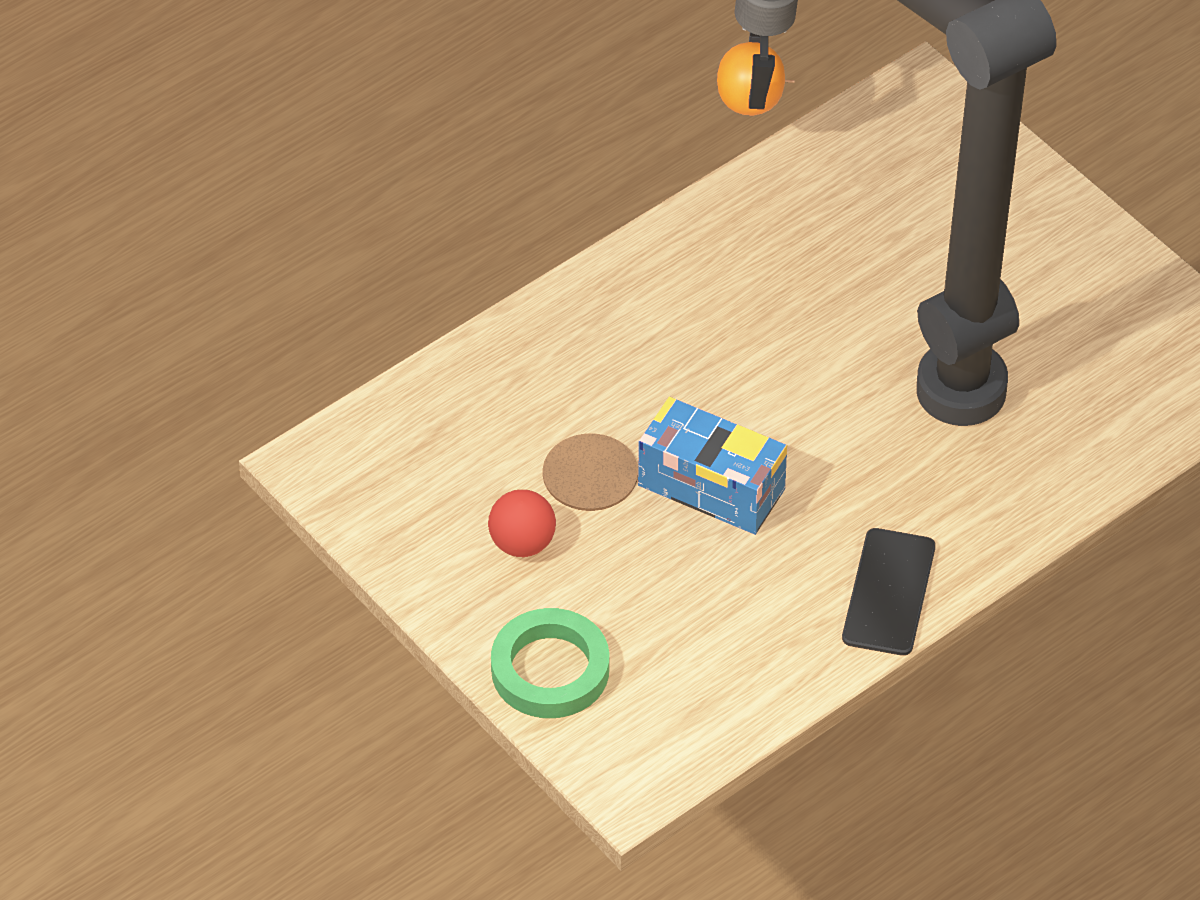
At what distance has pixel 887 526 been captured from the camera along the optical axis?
174.70 inches

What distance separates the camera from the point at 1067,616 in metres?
5.477

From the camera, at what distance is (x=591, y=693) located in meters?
4.290

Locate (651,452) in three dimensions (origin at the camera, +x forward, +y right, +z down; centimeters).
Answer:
(441.6, 5.1, 0.2)

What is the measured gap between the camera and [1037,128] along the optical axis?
5979 millimetres

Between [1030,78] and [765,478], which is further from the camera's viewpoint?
[1030,78]

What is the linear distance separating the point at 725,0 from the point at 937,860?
1.418m

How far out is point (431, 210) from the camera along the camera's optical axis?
5892 millimetres

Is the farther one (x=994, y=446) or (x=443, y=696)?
(x=443, y=696)

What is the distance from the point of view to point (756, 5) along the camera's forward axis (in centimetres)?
451.3

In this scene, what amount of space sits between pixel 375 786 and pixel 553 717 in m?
1.065

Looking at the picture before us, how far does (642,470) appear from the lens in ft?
14.587

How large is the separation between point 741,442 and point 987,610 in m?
0.292

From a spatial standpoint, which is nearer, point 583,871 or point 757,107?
point 757,107

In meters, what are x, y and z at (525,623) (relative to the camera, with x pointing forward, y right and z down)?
(4.335, -0.072, 0.168)

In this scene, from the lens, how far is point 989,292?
4.384 metres

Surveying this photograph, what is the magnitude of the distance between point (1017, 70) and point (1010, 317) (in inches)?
15.07

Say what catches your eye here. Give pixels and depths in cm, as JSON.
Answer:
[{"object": "ball", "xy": [522, 523], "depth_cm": 436.6}, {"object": "phone", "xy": [889, 591], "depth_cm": 437.7}]
